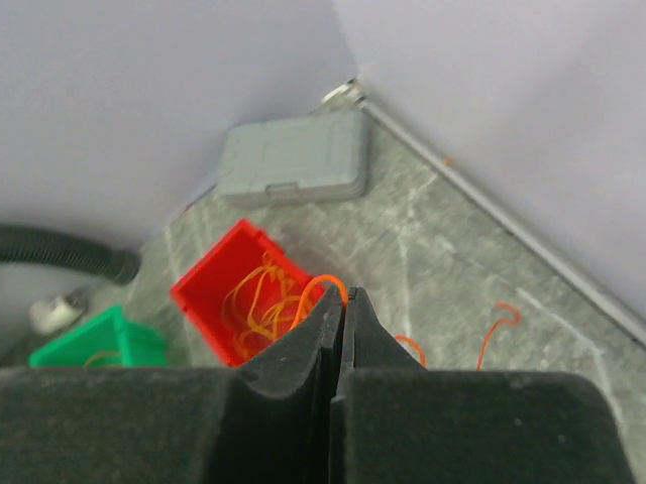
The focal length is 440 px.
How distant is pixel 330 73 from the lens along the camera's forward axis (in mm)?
643

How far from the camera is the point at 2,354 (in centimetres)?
65.3

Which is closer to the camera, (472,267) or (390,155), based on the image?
(472,267)

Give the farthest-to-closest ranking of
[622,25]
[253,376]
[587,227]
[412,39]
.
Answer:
[412,39], [587,227], [622,25], [253,376]

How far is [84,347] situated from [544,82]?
1.827 ft

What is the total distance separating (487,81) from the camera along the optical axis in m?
0.386

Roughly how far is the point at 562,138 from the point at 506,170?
4.74 inches

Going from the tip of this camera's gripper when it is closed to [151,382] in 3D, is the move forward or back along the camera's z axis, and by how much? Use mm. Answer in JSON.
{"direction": "back", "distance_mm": 115}

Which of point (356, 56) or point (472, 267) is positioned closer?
point (472, 267)

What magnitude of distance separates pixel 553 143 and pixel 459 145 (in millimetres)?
170

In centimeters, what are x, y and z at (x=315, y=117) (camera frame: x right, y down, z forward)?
(-0.9, -16.7, 58.9)

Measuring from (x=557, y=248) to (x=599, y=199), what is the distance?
111 mm

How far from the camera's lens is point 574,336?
41.9cm

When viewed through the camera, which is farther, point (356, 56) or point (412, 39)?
point (356, 56)

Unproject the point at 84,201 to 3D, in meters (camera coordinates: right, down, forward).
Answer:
(-0.299, -0.052, 0.579)

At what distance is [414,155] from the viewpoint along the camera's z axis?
572 millimetres

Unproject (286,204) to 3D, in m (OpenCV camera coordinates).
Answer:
(-0.048, -0.051, 0.601)

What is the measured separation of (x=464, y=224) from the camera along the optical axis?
0.507 meters

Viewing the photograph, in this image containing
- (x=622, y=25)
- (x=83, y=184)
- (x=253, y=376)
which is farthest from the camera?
(x=83, y=184)

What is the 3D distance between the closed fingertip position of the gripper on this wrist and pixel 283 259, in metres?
0.330

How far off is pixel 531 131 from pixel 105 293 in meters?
0.583

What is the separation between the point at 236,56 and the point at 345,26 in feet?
0.498

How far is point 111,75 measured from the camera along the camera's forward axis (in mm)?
501

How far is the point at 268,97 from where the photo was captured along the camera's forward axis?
0.623 m

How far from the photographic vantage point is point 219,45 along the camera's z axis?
535 millimetres

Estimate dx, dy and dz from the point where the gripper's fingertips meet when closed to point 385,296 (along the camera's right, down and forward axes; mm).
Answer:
(64, 45, 354)

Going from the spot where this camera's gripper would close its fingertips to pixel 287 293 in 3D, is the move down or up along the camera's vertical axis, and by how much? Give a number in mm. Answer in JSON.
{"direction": "down", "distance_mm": 44}
